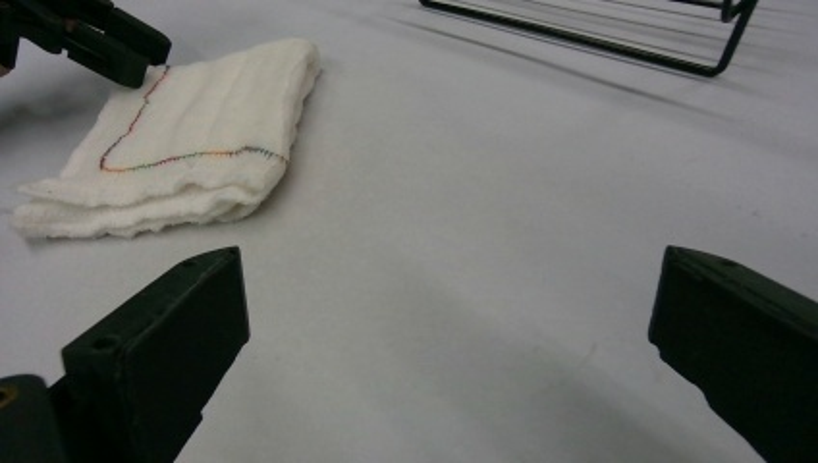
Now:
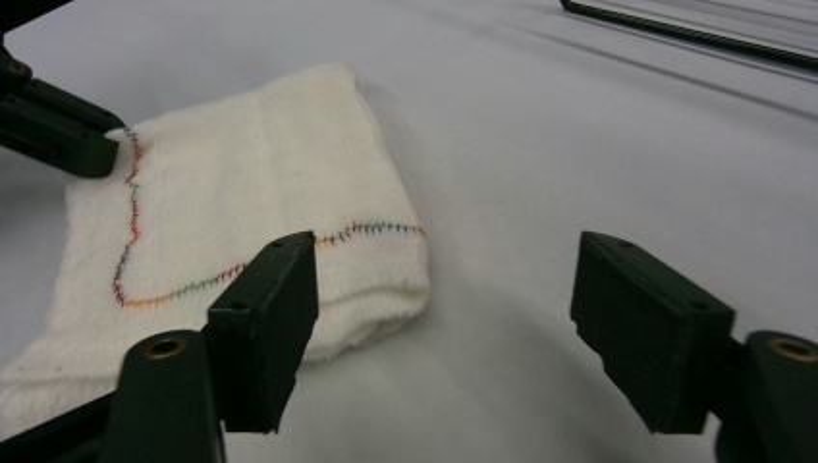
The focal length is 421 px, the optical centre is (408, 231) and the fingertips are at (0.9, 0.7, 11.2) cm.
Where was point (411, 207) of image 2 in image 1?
[283, 142]
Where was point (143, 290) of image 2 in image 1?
[115, 163]
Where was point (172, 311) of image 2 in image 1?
[126, 178]
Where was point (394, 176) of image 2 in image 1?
[282, 120]
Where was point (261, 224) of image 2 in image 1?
[195, 136]
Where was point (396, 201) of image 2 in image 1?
[274, 136]
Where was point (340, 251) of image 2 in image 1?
[231, 160]
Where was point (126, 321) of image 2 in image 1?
[99, 178]
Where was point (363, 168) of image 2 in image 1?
[268, 112]
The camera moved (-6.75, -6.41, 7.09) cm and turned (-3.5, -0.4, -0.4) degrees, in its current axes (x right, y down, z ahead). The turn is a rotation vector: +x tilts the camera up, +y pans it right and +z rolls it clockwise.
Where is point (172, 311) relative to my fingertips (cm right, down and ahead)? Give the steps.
In image 1: (126, 178)
Lens distortion: small
Without the rotation = (126, 178) rotated by (3.5, 0.4, 0.4) degrees = (128, 150)
Disparity in y = 150 - 311 = -161 px
Pixels from centre = 150 - 231 = -81 px
Depth = (focal length * move down - pixels from centre * move ahead) / disparity = (421 * (-6.41) - (-81) * 7.09) / (-161) = (-2698.61 - (-574.29)) / (-161) = -2124.32 / (-161) = 13.2 cm
Right of the camera = (x - centre x) * depth / focal length = (172 - 408) * 13.2 / 421 = -7.4 cm
Down from the camera = (y - centre y) * depth / focal length = (311 - 231) * 13.2 / 421 = 2.5 cm
From the fingertips = (right, down, depth) - fingertips = (-7.4, 2.5, 13.2) - (0.9, 0.7, 11.2) = (-8.3, 1.8, 2.0) cm
Between the fingers? no
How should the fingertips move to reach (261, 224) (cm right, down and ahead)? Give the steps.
In image 1: (195, 136)
Lens distortion: small
Without the rotation = (195, 136) rotated by (3.5, 0.4, 0.4) degrees = (196, 107)
Disparity in y = 107 - 224 = -117 px
Pixels from centre = 107 - 231 = -124 px
Depth = (focal length * move down - pixels from centre * move ahead) / disparity = (421 * (-6.41) - (-124) * 7.09) / (-117) = (-2698.61 - (-879.16)) / (-117) = -1819.45 / (-117) = 15.6 cm
Right of the camera = (x - centre x) * depth / focal length = (261 - 408) * 15.6 / 421 = -5.4 cm
Down from the camera = (y - centre y) * depth / focal length = (224 - 231) * 15.6 / 421 = -0.3 cm
From the fingertips = (right, down, depth) - fingertips = (-5.4, -0.3, 15.6) - (0.9, 0.7, 11.2) = (-6.3, -1.0, 4.4) cm
Between the fingers? no
